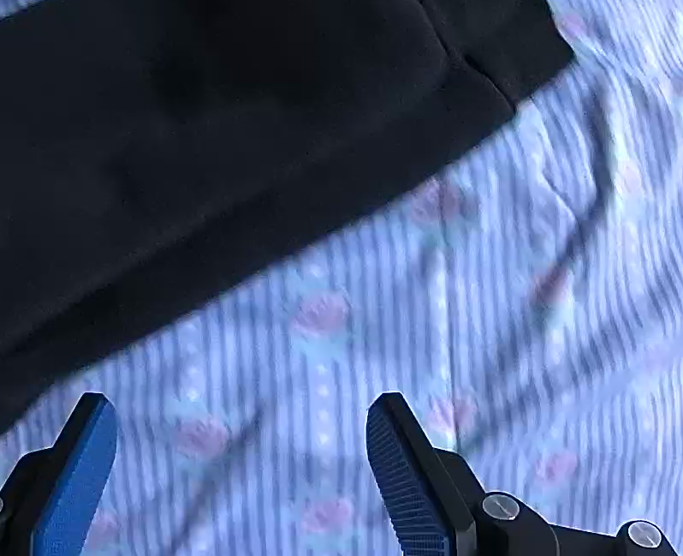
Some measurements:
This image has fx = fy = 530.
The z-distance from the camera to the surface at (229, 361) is 20.2 cm.
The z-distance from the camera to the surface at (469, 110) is 20.4 cm.
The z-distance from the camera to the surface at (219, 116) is 18.8 cm.
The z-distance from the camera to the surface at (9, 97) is 18.1 cm.
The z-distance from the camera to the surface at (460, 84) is 20.2 cm.
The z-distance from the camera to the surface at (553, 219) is 21.9 cm.
